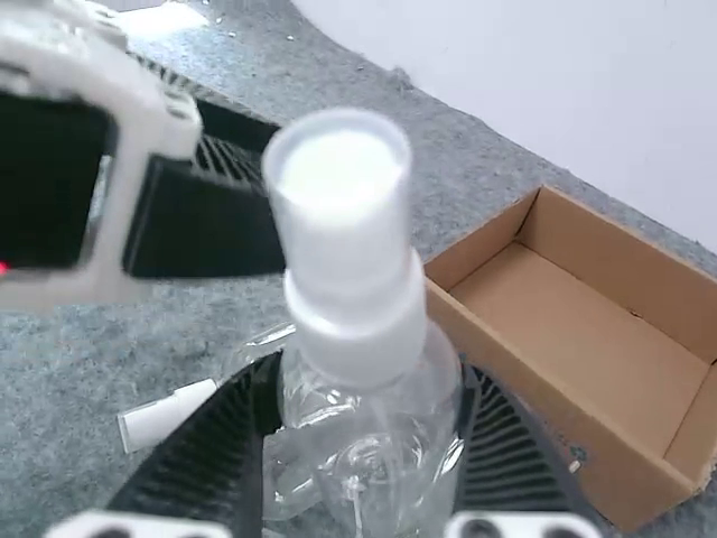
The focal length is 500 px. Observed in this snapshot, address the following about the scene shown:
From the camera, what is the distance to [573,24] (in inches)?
16.72

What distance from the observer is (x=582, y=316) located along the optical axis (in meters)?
0.333

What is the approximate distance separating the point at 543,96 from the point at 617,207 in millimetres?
121

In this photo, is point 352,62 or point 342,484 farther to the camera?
point 352,62

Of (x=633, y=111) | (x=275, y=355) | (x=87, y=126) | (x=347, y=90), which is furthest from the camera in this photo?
(x=347, y=90)

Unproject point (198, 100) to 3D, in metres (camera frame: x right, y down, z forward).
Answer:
(-0.039, -0.039, 0.117)

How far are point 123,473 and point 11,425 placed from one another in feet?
0.183

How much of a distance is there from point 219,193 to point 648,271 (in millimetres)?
312

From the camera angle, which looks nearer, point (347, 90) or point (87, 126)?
point (87, 126)

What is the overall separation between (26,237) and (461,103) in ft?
1.634

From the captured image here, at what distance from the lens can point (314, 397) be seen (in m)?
0.113

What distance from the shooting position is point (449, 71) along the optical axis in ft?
1.710

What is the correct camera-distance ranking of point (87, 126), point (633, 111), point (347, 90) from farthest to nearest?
point (347, 90), point (633, 111), point (87, 126)

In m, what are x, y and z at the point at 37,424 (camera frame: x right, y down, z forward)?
(-0.147, 0.068, 0.224)

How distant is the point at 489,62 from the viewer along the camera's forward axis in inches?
19.23

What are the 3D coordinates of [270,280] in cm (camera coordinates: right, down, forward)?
(-6.1, 0.7, 31.2)

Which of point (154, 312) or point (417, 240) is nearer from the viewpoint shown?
point (154, 312)

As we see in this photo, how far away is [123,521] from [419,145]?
42.9cm

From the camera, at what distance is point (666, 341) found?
0.331 metres

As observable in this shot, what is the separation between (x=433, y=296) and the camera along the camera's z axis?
267 millimetres

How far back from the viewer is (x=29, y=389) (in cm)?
23.5

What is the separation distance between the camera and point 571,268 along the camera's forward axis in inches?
14.26

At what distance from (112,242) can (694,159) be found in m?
0.446
